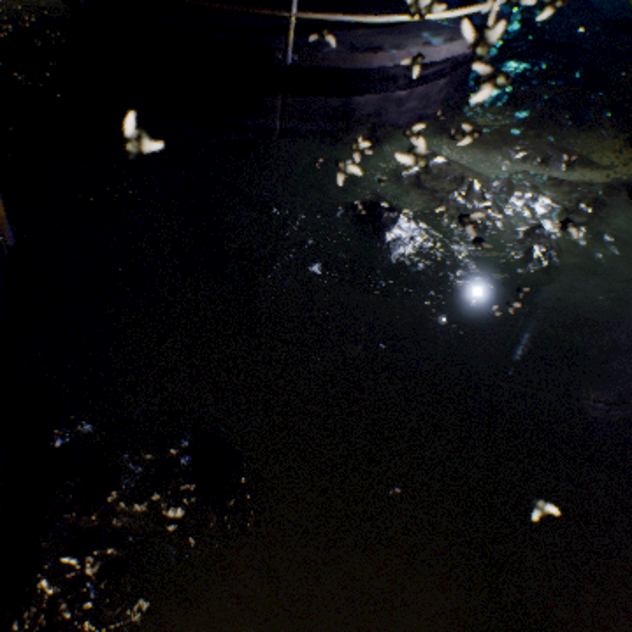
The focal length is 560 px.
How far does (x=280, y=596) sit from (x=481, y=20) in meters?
5.16

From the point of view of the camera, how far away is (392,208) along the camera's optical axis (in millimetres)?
4170

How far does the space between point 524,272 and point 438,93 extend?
2359 millimetres

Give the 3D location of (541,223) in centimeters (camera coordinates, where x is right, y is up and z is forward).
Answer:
(166, 71, 432)

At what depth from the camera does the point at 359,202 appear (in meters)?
4.21

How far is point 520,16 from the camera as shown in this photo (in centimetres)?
792

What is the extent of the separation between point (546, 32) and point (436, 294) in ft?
20.3

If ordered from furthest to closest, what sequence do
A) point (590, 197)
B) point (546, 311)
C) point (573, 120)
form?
point (573, 120) → point (590, 197) → point (546, 311)

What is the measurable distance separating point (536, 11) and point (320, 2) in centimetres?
501

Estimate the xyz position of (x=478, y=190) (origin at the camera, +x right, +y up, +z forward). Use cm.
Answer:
(120, 97, 431)

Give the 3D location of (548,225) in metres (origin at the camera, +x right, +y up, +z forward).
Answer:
(1.73, 0.70, 4.37)

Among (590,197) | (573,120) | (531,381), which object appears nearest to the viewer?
(531,381)

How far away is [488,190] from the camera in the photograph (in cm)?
449

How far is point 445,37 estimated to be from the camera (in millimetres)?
4784

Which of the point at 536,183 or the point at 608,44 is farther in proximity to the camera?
the point at 608,44

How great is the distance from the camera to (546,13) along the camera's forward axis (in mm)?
854

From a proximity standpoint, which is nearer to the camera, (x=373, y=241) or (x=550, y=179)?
(x=373, y=241)

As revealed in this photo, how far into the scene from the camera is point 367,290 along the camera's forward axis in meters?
3.81

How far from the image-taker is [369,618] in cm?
242

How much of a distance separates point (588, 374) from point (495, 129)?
282cm

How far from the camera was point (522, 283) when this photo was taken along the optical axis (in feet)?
13.6

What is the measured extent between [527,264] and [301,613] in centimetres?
271

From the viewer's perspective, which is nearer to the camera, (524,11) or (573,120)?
(573,120)
